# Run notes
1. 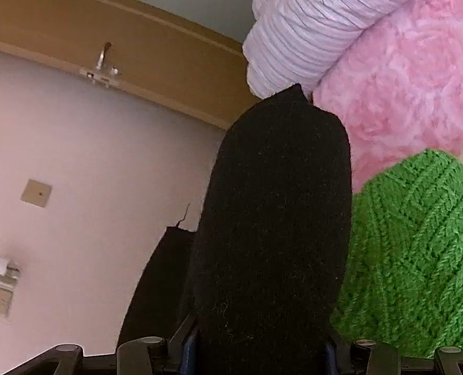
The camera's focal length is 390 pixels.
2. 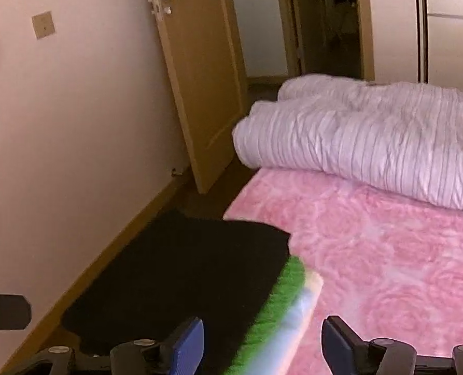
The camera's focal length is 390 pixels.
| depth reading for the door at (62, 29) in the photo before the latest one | 1.5 m |
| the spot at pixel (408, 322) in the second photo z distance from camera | 0.5 m |
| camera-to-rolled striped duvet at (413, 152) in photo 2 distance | 0.8 m |
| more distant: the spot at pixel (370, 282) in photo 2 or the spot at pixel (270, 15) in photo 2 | the spot at pixel (270, 15) in photo 2 |
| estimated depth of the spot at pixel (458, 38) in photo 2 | 1.7 m |
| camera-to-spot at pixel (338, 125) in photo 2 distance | 0.9 m |
